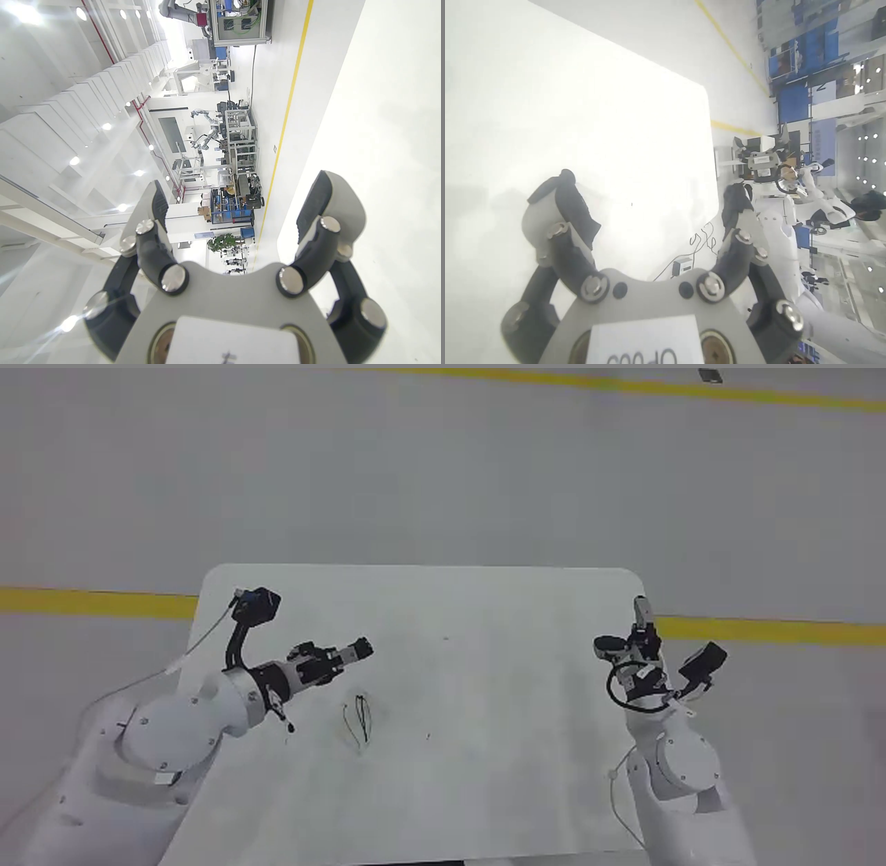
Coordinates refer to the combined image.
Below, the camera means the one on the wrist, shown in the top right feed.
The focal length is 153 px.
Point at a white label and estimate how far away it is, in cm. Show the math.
Pixel: (644, 339)
Endpoints: (589, 339), (699, 339)
Apparent size = 699 - 589 = 110 px
Physical size ≈ 3.4 cm
Distance from the camera = focal length × physical size / apparent size = 153 × 3.4 / 110 = 4.7 cm
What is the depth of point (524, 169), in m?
0.242
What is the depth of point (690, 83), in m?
0.596
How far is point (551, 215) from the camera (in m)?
0.084
